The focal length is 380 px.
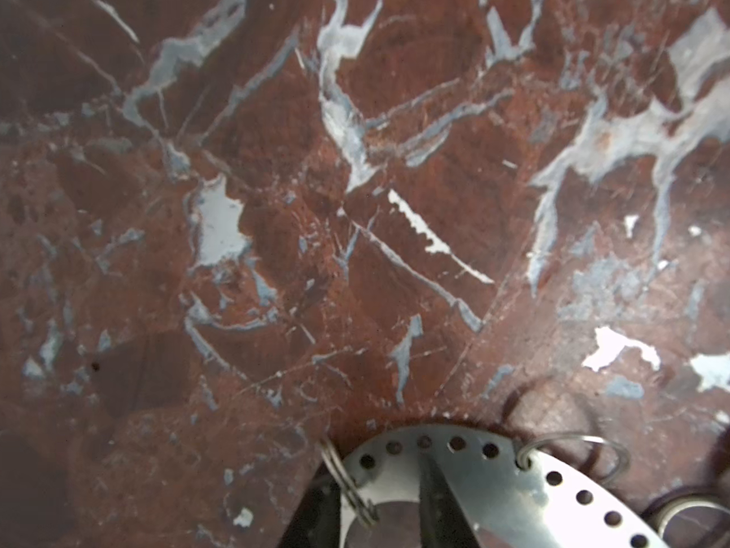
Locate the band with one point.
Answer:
[501,486]

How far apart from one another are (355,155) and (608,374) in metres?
0.079

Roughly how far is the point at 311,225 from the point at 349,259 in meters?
0.012

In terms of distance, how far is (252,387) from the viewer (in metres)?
0.105

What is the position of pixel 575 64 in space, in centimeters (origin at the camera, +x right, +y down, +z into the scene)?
(4.6, -4.3, 8.0)

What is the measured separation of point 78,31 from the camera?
0.316ft

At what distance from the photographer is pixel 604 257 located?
0.282ft

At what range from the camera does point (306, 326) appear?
0.327 ft

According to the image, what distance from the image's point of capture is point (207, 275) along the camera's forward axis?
102mm

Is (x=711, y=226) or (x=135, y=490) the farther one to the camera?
(x=135, y=490)

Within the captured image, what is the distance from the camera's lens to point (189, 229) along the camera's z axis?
0.329ft

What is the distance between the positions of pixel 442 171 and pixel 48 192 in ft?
0.342

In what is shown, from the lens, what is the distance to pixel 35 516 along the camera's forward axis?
0.405ft

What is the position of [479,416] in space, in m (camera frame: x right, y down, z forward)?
(0.029, 0.034, 0.097)

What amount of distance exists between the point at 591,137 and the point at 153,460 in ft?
0.460

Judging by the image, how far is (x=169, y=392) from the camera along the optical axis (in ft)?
0.358

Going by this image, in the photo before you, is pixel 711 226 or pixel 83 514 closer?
pixel 711 226

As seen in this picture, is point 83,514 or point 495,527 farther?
point 83,514
